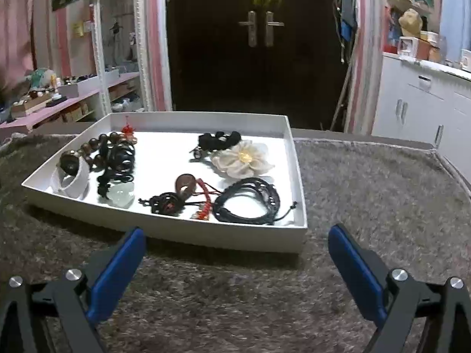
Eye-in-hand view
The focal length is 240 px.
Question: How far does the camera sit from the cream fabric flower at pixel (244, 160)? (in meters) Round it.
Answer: approx. 0.28 m

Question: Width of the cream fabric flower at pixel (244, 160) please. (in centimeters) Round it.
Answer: approx. 7 cm

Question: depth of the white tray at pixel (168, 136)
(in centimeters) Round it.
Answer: approx. 39 cm

